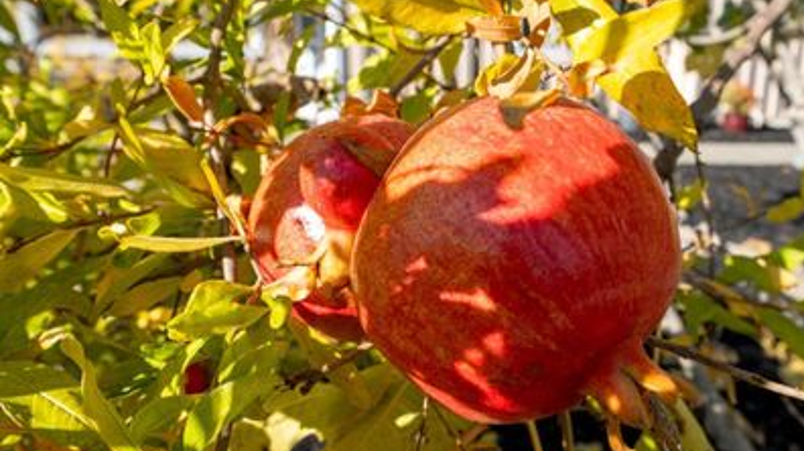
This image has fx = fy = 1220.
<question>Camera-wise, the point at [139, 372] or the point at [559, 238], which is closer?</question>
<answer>The point at [559, 238]</answer>
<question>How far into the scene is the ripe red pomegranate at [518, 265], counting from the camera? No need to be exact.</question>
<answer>37 cm</answer>
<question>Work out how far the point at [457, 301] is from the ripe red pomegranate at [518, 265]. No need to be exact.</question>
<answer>2 cm</answer>
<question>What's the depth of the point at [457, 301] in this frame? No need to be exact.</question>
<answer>38 cm</answer>
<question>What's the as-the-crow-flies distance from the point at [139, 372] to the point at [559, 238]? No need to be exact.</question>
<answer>21 cm</answer>
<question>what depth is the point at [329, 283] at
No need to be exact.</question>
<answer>43 cm</answer>
